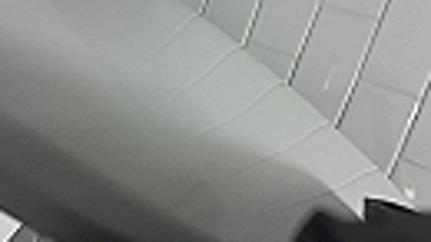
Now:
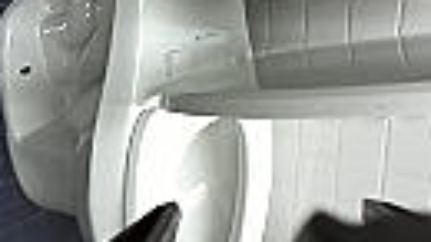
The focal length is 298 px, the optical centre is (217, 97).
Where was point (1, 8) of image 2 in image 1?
out of view
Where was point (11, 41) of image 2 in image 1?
out of view
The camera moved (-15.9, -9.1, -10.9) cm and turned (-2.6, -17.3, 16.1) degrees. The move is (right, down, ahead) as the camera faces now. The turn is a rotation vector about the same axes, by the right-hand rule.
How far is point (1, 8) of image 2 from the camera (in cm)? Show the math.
Match in image 1: out of view, so can't triangulate
Estimated depth ≈ 55.8 cm
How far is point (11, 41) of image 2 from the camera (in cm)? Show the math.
Match in image 1: out of view, so can't triangulate
Estimated depth ≈ 54.8 cm
